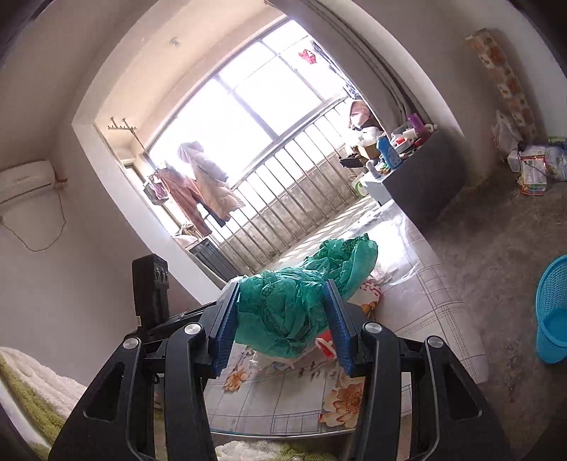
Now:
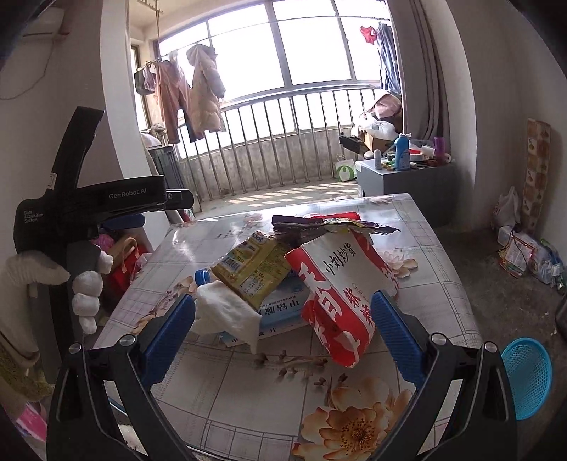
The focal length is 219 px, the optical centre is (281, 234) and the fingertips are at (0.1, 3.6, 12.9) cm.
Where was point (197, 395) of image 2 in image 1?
[267, 404]
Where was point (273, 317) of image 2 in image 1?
[304, 344]
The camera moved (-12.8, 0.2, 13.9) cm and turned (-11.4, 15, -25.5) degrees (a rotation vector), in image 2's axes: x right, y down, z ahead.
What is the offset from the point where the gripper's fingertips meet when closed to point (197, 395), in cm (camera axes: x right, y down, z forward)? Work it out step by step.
Match in image 1: (267, 404)
Lens distortion: too large to triangulate
Depth by eye ≈ 19.1 cm
Right of the camera ≈ -9.8 cm
Down from the camera ≈ 19.0 cm
From the fingertips = (right, down, depth) - fingertips = (-9.8, 19.0, 19.1) - (0.1, 3.6, 12.9) = (-9.9, 15.4, 6.2) cm
Between the fingers? no
